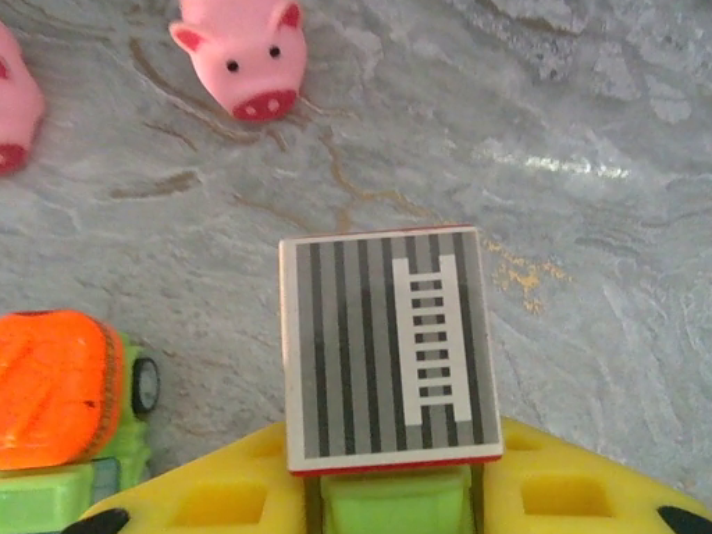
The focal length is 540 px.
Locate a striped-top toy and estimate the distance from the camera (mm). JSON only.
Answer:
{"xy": [391, 348], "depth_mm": 67}

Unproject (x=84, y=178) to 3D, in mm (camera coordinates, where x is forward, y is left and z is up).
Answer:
(153, 75, 25)

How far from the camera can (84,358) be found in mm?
107

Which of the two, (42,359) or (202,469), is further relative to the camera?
(42,359)

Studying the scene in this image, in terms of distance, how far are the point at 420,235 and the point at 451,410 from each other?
0.02 metres

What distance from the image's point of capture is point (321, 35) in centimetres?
16.2

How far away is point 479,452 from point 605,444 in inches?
3.25

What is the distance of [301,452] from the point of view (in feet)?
0.21

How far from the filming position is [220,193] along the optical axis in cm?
15.0

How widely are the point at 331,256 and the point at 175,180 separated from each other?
9.7 centimetres

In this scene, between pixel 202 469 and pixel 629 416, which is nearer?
pixel 202 469

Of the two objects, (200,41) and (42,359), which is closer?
(42,359)

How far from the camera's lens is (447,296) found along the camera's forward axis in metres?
0.07

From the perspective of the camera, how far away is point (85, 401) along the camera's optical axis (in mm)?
105

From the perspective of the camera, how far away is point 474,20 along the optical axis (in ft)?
0.53

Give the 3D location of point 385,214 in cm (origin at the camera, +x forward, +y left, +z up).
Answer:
(14.7, -0.8, 1.4)

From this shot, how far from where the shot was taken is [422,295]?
68 millimetres
